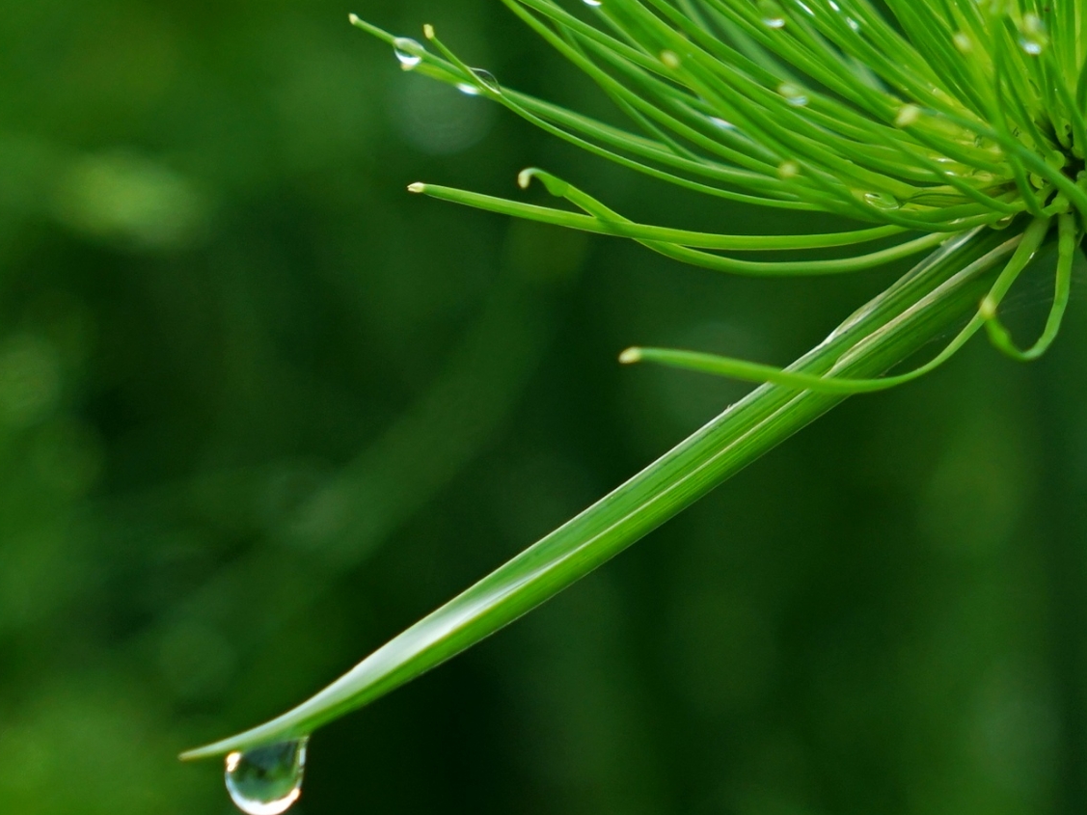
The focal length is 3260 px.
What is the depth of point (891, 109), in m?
0.20
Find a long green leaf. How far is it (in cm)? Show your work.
Location: (658, 488)
Edges: (185, 754), (1003, 252)
Apparent size = √((1003 - 185)² + (754 - 252)²) = 960 px
Physical size ≈ 5.5 cm
Distance = focal length × physical size / apparent size = 3260 × 5.5 / 960 = 18.7 cm
